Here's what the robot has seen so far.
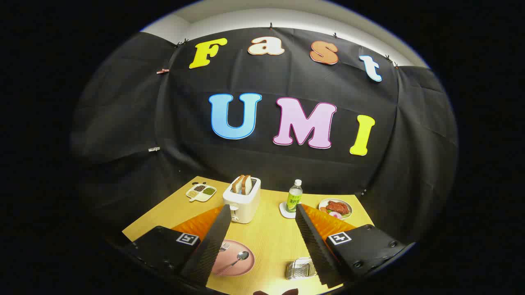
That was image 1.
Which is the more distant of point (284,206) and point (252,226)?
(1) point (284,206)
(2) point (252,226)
1
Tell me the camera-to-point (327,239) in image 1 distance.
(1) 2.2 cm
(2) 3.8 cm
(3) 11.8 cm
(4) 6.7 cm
4
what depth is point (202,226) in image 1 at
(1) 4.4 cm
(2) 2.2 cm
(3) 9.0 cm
3
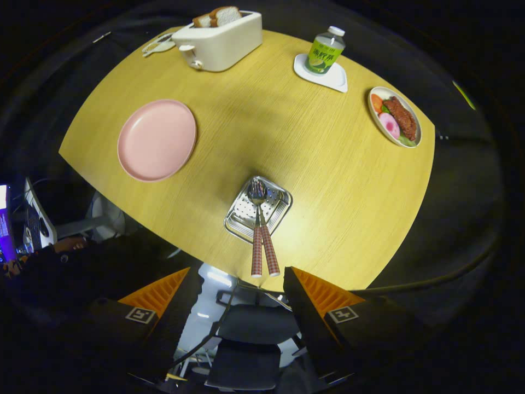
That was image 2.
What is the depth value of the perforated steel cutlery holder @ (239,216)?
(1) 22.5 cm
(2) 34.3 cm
2
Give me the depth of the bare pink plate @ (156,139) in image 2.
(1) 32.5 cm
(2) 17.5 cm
1
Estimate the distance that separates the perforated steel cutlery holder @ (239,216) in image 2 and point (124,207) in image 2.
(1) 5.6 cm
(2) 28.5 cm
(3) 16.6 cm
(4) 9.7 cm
2
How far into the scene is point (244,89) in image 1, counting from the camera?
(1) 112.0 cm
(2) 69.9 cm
2
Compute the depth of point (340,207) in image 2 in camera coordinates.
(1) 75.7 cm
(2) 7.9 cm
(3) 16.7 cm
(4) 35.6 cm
4
